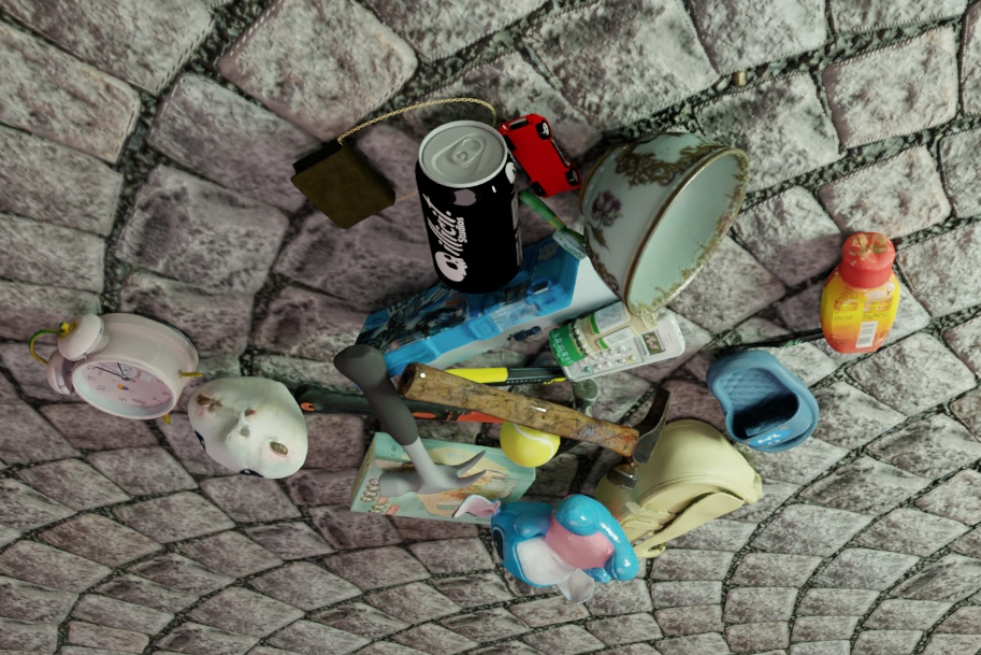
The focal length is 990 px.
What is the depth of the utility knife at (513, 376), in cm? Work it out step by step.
Opposite edges: (448, 373), (563, 373)
Actual size across the line of sight ≈ 12.3 cm
Size in pixels = 563 - 448 = 115 px
Depth = focal length × actual size / size in pixels = 990 × 12.3 / 115 = 105.9 cm
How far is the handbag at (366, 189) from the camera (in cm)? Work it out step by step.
Opposite edges: (312, 205), (489, 103)
Actual size across the line of sight ≈ 17.3 cm
Size in pixels = √((489 - 312)² + (205 - 103)²) = 204 px
Depth = focal length × actual size / size in pixels = 990 × 17.3 / 204 = 84.0 cm
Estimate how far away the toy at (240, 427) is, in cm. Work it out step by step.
Opposite edges: (190, 425), (307, 425)
Actual size across the line of sight ≈ 12.8 cm
Size in pixels = 307 - 190 = 117 px
Depth = focal length × actual size / size in pixels = 990 × 12.8 / 117 = 108.3 cm
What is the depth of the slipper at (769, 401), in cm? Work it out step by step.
Opposite edges: (744, 350), (785, 450)
Actual size across the line of sight ≈ 11.9 cm
Size in pixels = √((785 - 744)² + (450 - 350)²) = 108 px
Depth = focal length × actual size / size in pixels = 990 × 11.9 / 108 = 109.1 cm
